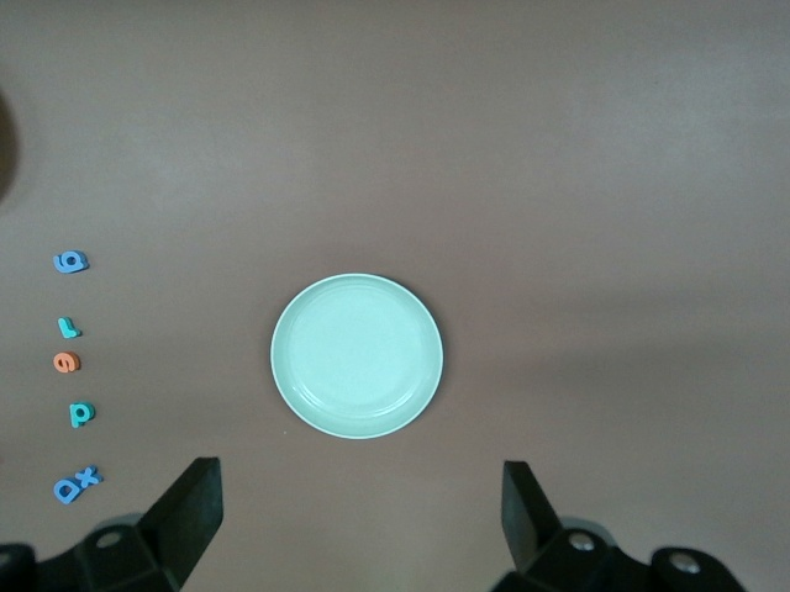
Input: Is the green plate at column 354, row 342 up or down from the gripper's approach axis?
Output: down
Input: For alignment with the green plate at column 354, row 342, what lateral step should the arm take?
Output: left 37 millimeters
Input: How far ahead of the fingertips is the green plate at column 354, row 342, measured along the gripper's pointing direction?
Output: 403 millimeters
